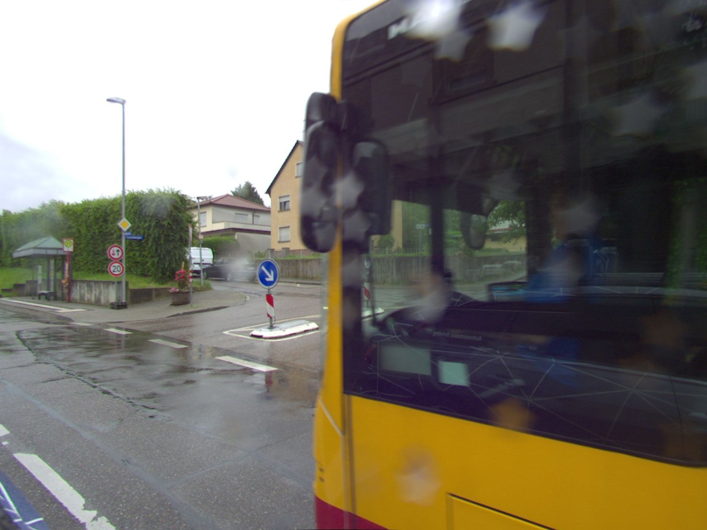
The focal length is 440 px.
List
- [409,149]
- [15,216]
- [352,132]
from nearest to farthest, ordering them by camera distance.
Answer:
[352,132]
[409,149]
[15,216]

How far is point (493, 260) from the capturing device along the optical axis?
24.1 metres

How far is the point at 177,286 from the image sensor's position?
19.5m

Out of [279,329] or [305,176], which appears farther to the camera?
[305,176]

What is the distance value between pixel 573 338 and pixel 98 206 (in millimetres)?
23756

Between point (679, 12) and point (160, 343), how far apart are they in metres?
20.8

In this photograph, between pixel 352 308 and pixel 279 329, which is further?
pixel 352 308

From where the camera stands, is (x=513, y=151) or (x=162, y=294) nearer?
(x=513, y=151)

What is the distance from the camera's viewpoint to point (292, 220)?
38595mm

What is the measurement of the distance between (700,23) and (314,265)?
24.7 m

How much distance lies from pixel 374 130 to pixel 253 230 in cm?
4869

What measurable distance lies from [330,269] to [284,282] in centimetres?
1486

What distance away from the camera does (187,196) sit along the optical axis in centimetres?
2079

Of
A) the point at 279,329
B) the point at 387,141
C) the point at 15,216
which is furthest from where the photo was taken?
the point at 15,216

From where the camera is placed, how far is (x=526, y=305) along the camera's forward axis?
12.5 meters

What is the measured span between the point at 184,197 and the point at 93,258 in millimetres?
8808

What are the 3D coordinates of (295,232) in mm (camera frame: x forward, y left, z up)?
(38308, 5023, 2738)

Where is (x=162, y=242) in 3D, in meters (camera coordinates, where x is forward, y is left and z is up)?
(19.27, 8.38, 0.96)

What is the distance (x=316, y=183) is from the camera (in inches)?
1443

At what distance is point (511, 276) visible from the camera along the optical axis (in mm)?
24092

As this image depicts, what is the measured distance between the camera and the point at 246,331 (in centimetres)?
1017

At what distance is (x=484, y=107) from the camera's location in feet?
5.20

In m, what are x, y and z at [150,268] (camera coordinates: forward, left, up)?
(19.54, 9.02, -0.17)
